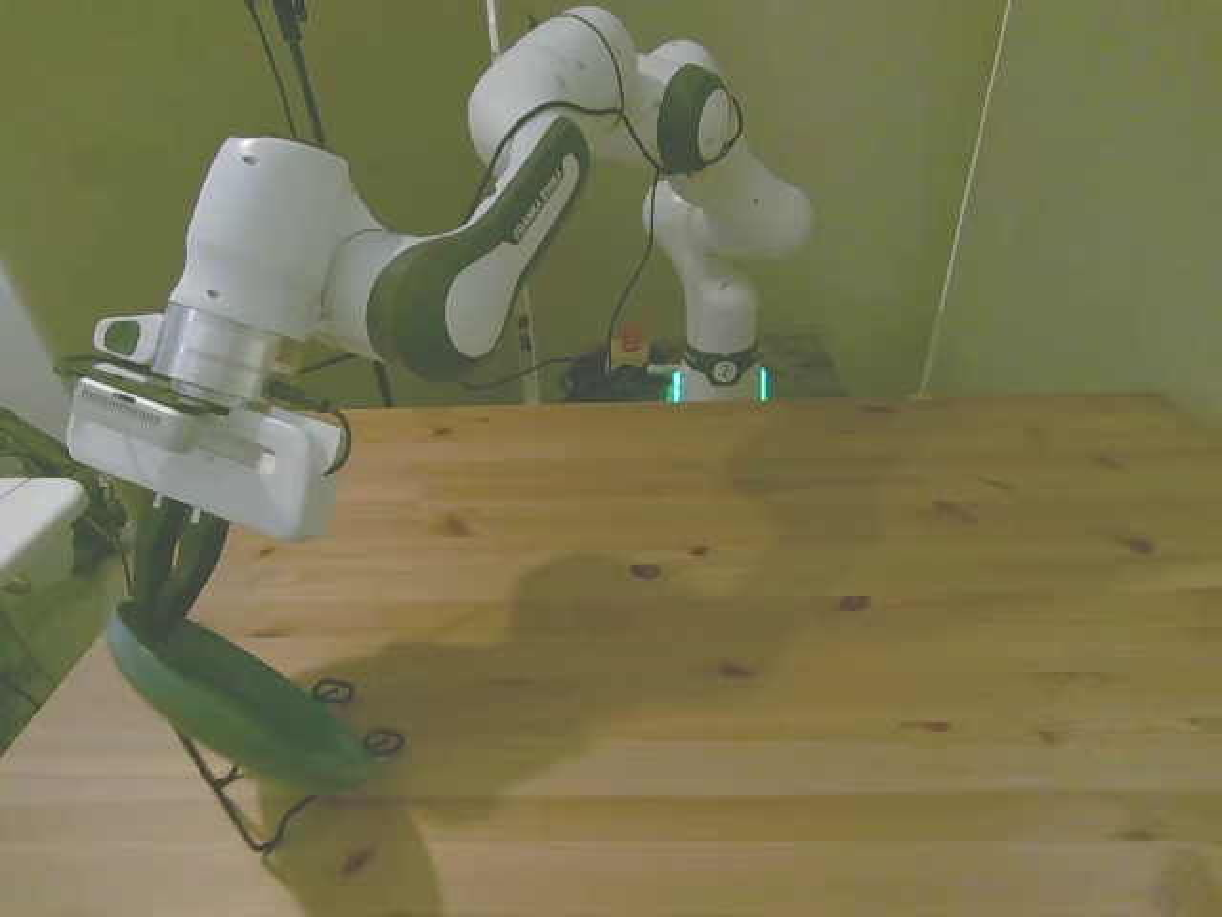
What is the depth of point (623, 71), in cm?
66.9
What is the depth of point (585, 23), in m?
0.649
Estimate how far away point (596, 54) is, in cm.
64.4
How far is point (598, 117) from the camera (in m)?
0.663
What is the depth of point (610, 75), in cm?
65.4
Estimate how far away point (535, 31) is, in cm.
64.7
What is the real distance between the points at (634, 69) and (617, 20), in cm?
4.3
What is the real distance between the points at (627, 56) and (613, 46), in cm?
1.8
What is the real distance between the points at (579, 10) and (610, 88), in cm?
7.7
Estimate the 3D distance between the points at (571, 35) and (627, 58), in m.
0.058
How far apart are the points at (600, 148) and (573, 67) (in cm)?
15.9
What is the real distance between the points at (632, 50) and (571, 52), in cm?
7.6
